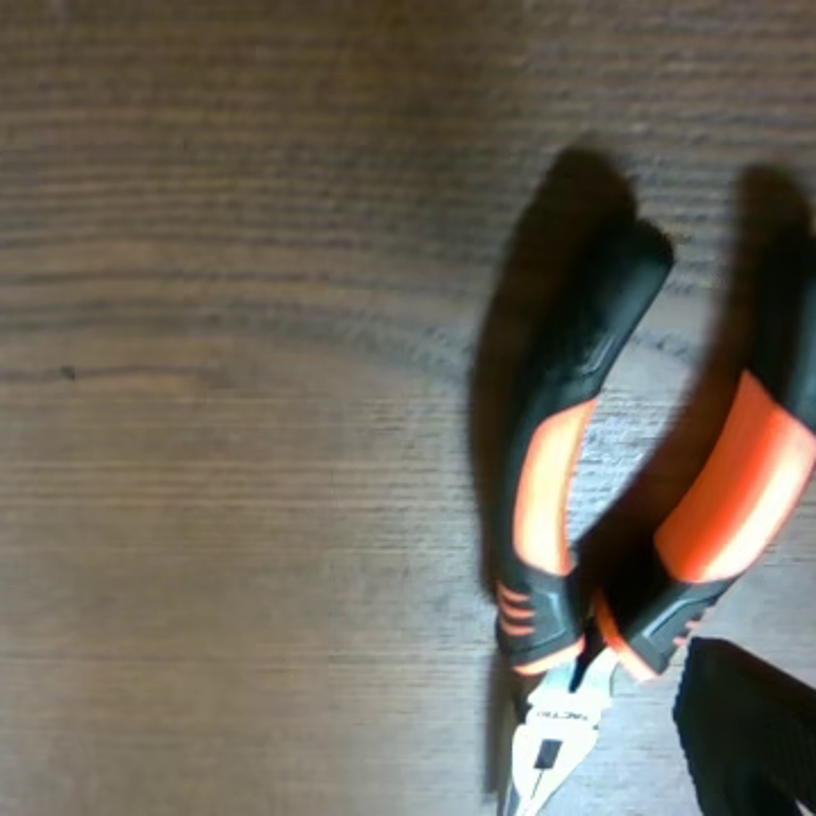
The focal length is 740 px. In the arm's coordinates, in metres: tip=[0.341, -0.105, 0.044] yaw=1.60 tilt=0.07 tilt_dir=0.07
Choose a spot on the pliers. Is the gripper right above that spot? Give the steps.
Pliers: at (642, 610)
Going straight down, the gripper lands at: (322, 452)
Gap right in the image ~ 0.061 m
Gap up in the image ~ -0.026 m
Image right, in the arm's axes = (cos(yaw), sin(yaw)) = (cos(1.60), sin(1.60)) = (-0.029, 1.000)
Image up, in the arm's axes = (-sin(yaw), cos(yaw)) = (-1.000, -0.029)
Move = gap right * image right + gap up * image up = 0.061 * (-0.029, 1.000) + (-0.026) * (-1.000, -0.029) = (0.024, 0.062) m
Goal = tip + move = (0.341, -0.105) + (0.024, 0.062) = (0.365, -0.043) m
Distance to move = sqrt(0.024**2 + 0.062**2) = 0.066 m
Lined up (within 0.02 m)? 0.066 >= 0.02, so no
